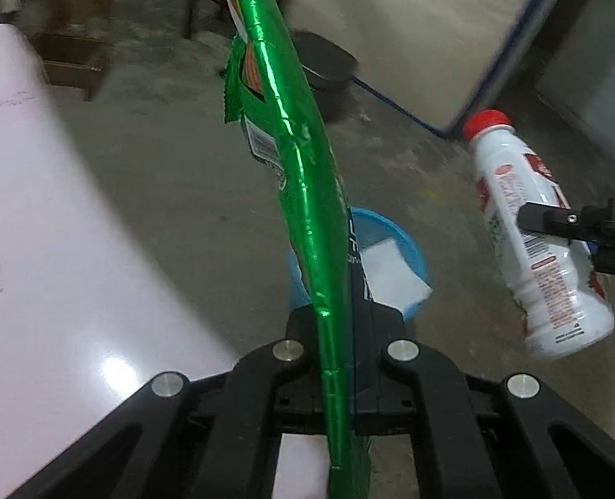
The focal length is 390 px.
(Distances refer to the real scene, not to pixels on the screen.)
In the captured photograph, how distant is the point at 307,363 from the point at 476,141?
26.8 cm

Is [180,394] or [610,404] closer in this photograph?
[180,394]

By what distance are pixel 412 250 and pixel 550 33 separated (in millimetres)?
2048

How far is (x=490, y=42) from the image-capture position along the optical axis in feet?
3.398

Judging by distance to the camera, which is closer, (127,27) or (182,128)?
(182,128)

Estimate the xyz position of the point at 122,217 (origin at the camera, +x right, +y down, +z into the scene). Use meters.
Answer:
(-0.439, -0.059, 0.831)

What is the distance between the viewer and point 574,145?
5.719 ft

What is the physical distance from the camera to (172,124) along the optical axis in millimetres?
1034

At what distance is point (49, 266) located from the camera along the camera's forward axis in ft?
0.837

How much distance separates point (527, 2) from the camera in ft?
2.899

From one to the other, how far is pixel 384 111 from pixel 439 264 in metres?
0.669

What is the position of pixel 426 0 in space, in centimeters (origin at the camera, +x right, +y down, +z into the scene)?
(40.0, -84.4, 106.3)

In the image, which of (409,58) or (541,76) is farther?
(541,76)

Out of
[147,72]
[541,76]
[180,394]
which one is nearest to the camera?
[180,394]

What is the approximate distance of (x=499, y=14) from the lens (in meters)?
0.960

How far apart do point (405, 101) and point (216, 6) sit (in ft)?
3.178

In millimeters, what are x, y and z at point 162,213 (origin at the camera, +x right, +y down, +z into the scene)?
(-346, -76, 869)

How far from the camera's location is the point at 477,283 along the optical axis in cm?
99.3

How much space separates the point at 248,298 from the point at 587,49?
2343mm

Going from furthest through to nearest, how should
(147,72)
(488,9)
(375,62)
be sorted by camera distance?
(375,62) → (147,72) → (488,9)

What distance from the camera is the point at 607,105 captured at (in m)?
1.729

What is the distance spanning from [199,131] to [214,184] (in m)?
0.210

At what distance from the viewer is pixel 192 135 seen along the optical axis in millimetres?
1036
